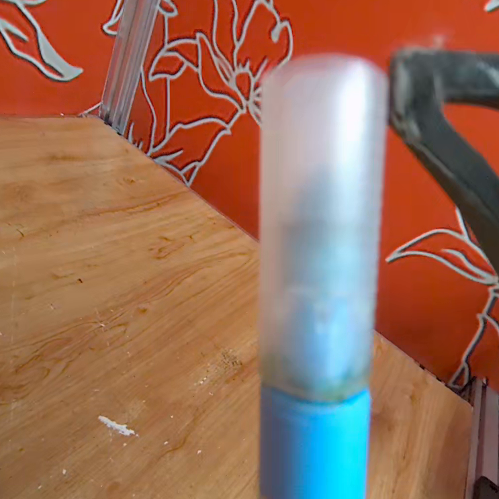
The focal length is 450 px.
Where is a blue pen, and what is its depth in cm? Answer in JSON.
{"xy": [325, 95], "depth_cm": 4.8}
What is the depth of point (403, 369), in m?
0.607
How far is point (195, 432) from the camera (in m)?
0.375
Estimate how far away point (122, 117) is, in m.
0.785
